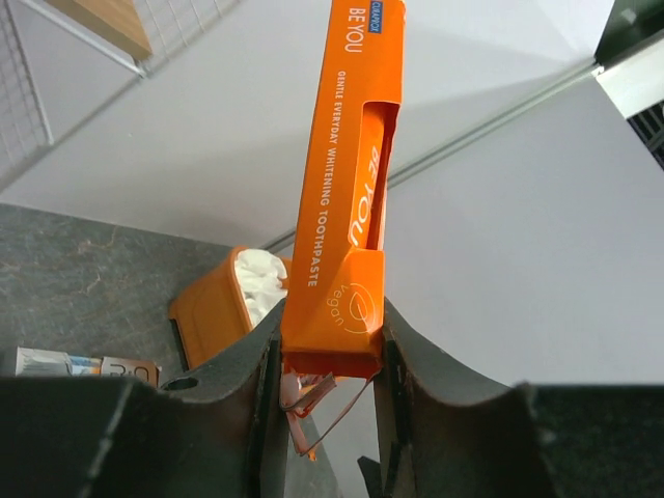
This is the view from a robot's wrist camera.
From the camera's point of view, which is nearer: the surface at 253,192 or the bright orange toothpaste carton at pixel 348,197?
the bright orange toothpaste carton at pixel 348,197
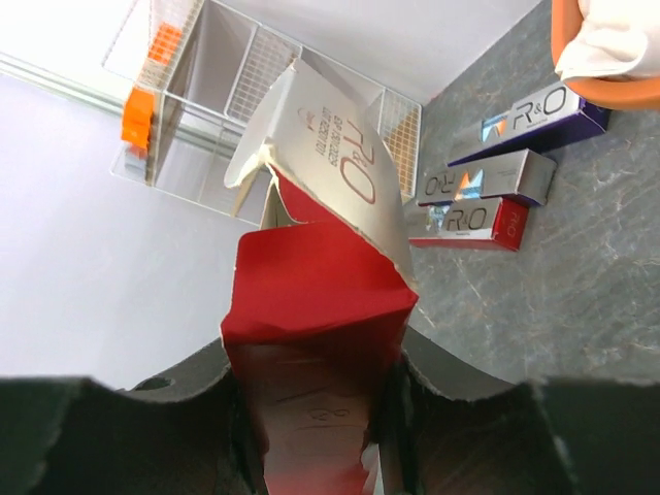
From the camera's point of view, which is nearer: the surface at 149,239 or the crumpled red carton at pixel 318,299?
the crumpled red carton at pixel 318,299
